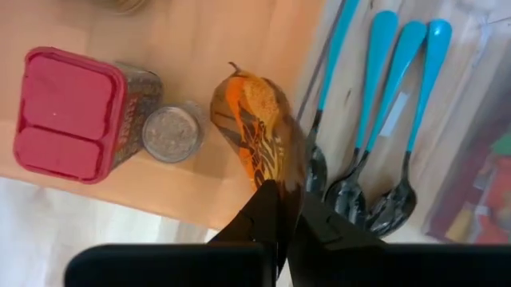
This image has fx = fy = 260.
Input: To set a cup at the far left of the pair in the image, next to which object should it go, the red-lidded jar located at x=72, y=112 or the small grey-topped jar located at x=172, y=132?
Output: The red-lidded jar.
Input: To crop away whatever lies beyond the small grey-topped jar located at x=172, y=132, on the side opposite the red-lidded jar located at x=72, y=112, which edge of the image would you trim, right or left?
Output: Right.
